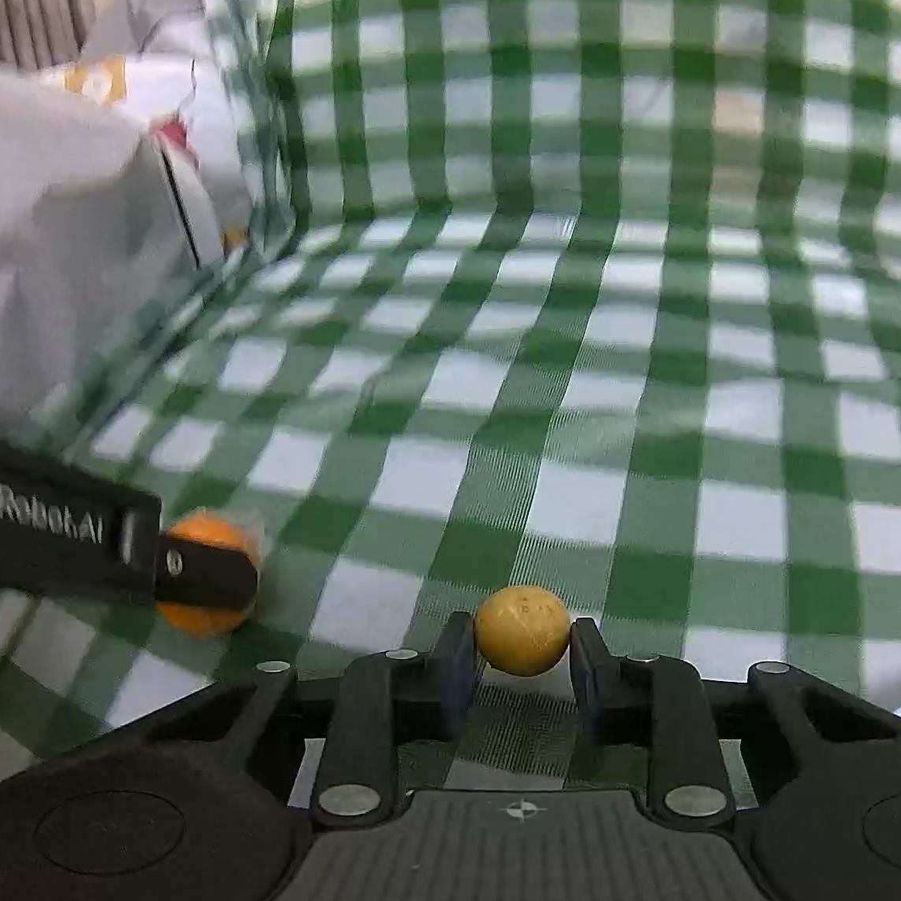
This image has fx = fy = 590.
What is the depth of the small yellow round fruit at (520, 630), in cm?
13.9
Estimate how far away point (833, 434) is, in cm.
22.8
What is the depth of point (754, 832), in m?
0.050
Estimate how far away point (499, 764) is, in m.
0.158
